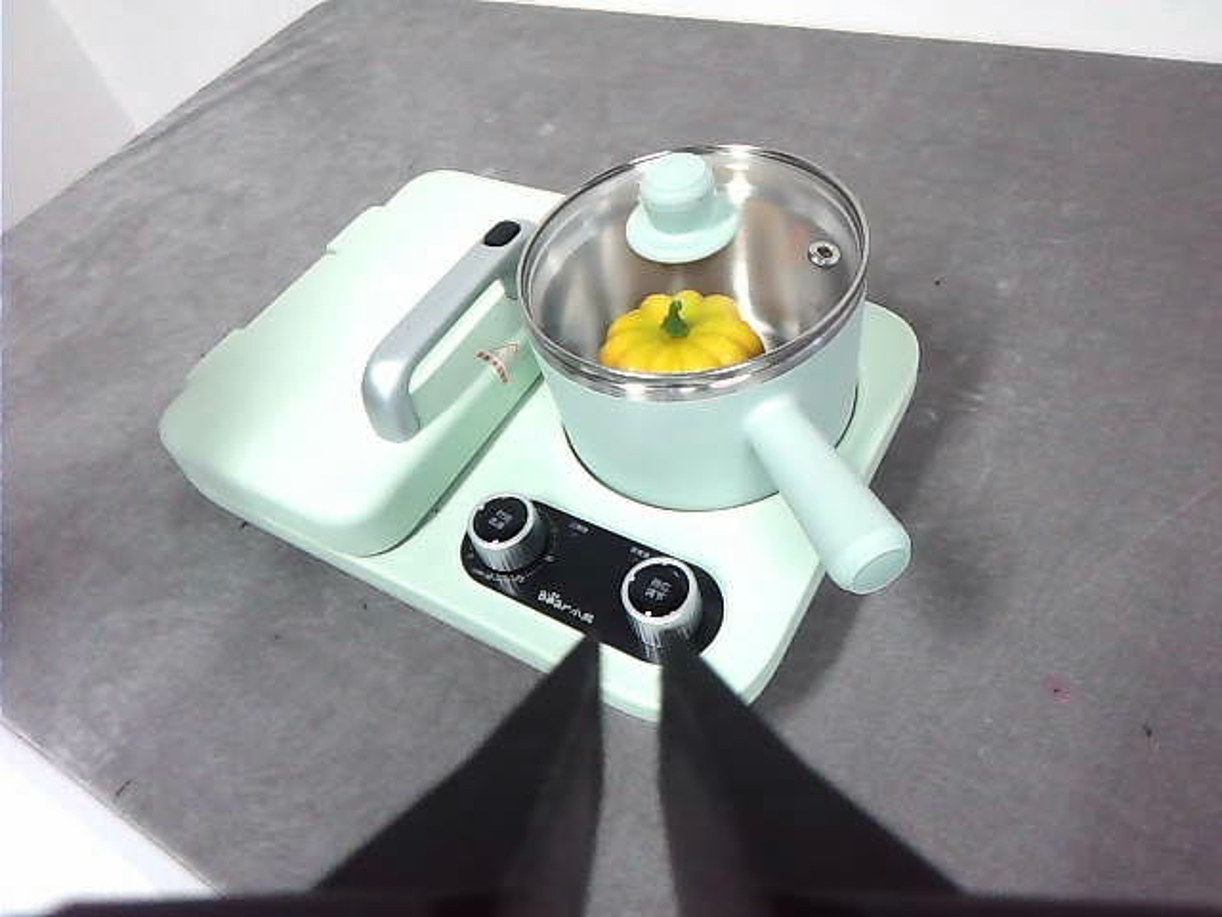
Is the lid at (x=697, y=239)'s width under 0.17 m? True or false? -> True.
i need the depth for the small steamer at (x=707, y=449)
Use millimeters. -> 366 mm.
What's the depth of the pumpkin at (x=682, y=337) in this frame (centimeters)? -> 39.5 cm.
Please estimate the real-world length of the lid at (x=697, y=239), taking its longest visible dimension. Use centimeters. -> 14.6 cm.
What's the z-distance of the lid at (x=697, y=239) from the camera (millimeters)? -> 350 mm.
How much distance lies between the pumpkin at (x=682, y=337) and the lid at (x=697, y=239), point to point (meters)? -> 0.056 m.
